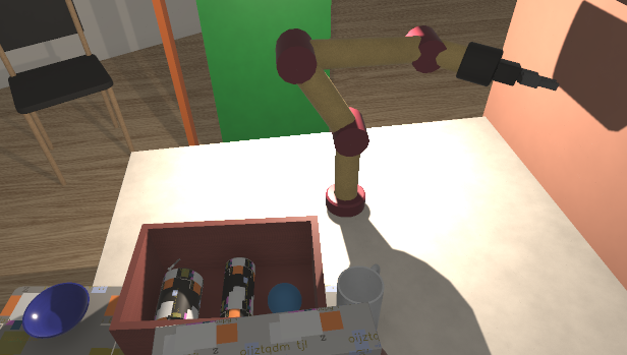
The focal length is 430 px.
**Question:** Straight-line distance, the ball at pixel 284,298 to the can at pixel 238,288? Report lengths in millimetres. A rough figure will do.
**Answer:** 78

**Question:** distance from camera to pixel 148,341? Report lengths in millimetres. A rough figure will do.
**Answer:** 580

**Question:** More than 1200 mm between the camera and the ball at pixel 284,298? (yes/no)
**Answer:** no

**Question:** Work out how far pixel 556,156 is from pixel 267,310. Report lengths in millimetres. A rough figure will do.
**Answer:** 650

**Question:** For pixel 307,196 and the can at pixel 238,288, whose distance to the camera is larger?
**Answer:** pixel 307,196

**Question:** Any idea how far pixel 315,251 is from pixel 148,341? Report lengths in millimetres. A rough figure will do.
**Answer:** 275

